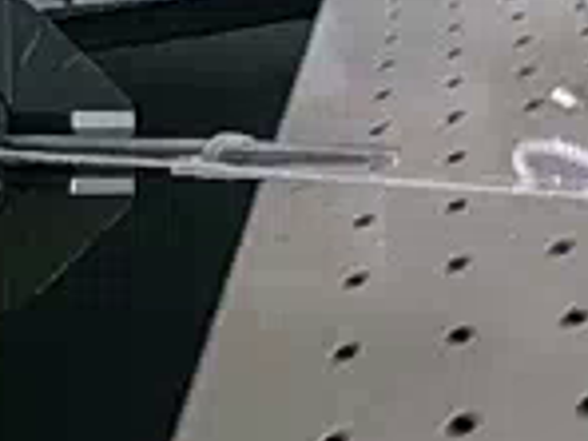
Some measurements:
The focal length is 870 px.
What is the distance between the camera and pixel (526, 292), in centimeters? 22.1 cm or so.
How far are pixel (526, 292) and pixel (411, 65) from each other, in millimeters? Looks like 161 mm.
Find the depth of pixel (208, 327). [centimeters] It's 26.4 cm away.
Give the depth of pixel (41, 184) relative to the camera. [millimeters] Its depth is about 143 mm.
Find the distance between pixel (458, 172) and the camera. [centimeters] It's roughly 27.8 cm from the lens.
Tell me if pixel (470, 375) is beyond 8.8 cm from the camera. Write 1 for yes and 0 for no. 1
